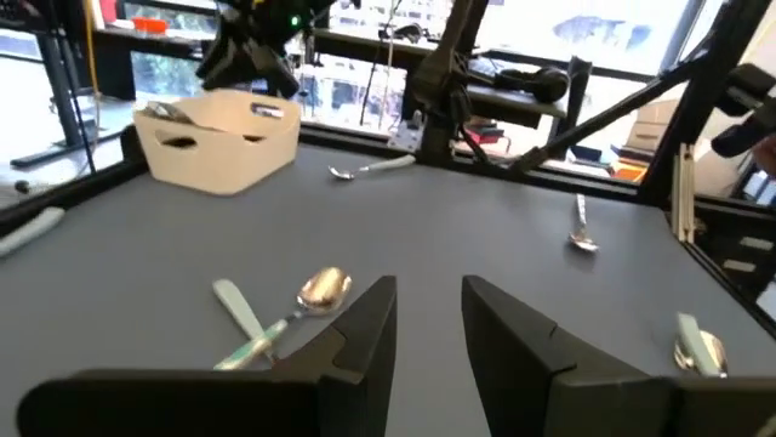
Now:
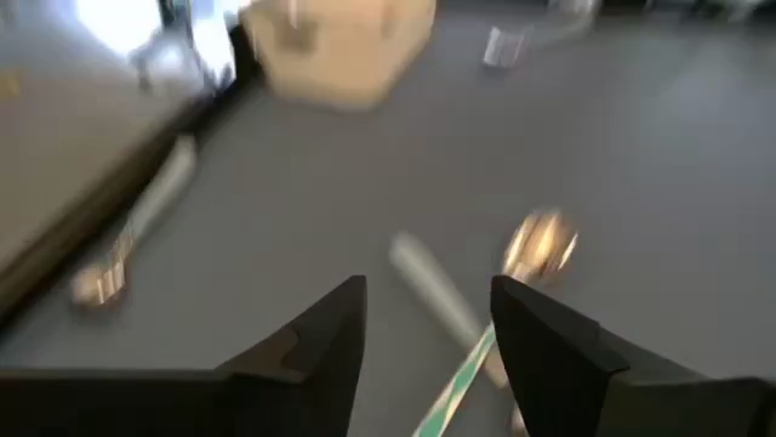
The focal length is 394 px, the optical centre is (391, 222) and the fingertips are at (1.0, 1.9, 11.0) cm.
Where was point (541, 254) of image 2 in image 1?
[320, 291]
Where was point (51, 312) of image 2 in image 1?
out of view
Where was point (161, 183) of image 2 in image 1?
[20, 233]
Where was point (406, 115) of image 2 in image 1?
[261, 204]
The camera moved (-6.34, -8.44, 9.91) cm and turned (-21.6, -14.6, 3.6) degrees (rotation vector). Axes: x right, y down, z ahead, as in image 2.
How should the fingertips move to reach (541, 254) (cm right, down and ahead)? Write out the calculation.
In image 1: (320, 291)
Lens distortion: small
Without the rotation = (320, 291) rotated by (21.6, 14.6, -3.6) degrees = (422, 141)
Disparity in x = 422 − 541 = -119 px
Pixels from centre = 422 − 391 = 31 px
Depth = (focal length × move right − pixels from centre × move ahead) / disparity = (394 × (-6.34) − 31 × 9.91) / (-119) = (-2497.96 − 307.21) / (-119) = -2805.17 / (-119) = 23.6 cm
Right of the camera = (x − centre x) × depth / focal length = (541 − 391) × 23.6 / 394 = 9.0 cm
Down from the camera = (y − centre y) × depth / focal length = (254 − 222) × 23.6 / 394 = 1.9 cm
Offset = (right, down, depth) − fingertips = (9.0, 1.9, 23.6) − (1.0, 1.9, 11.0) = (8.0, 0.0, 12.6) cm
Between the fingers? no
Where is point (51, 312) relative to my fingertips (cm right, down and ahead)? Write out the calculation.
In image 1: out of view, so can't triangulate
Estimated depth ≈ 23.8 cm
Right of the camera ≈ -20.8 cm
Down from the camera ≈ 5.5 cm
Offset = (right, down, depth) − fingertips = (-20.8, 5.5, 23.8) − (1.0, 1.9, 11.0) = (-21.8, 3.6, 12.8) cm
Between the fingers? no
